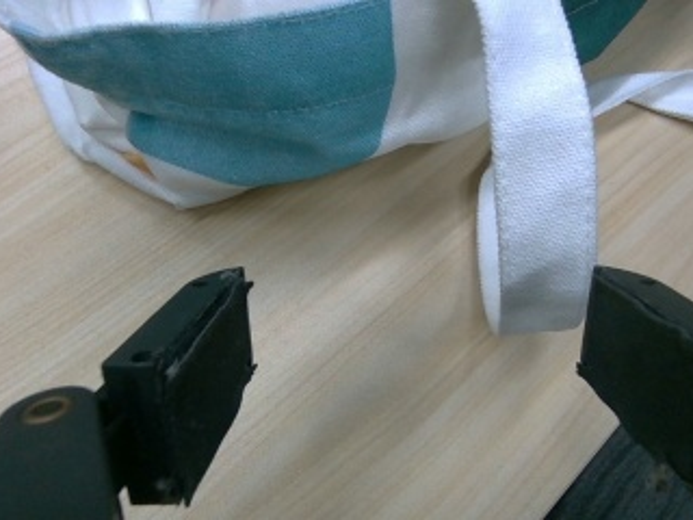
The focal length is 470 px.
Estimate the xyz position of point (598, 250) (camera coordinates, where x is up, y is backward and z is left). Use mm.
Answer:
(4, -174, -98)

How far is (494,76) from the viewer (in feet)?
0.333

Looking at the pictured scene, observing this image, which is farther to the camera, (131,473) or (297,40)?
(297,40)

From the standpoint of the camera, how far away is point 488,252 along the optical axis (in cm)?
16.8

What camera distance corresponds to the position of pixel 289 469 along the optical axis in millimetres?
147

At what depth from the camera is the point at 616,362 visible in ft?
0.268

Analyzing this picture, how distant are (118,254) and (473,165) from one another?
140 millimetres

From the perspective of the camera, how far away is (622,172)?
188 millimetres

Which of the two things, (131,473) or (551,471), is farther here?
(551,471)

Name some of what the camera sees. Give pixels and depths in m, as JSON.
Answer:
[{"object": "white strap", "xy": [540, 163], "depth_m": 0.104}]

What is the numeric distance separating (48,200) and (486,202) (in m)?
0.165

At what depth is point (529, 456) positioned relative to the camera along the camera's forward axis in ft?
0.483

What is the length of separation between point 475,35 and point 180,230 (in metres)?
0.121

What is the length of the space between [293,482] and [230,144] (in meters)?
0.105

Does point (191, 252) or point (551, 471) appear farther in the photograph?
point (191, 252)

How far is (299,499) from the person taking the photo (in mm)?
144

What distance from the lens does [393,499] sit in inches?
5.65

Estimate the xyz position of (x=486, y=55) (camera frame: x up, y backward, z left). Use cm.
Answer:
(4.5, -10.1, -3.1)
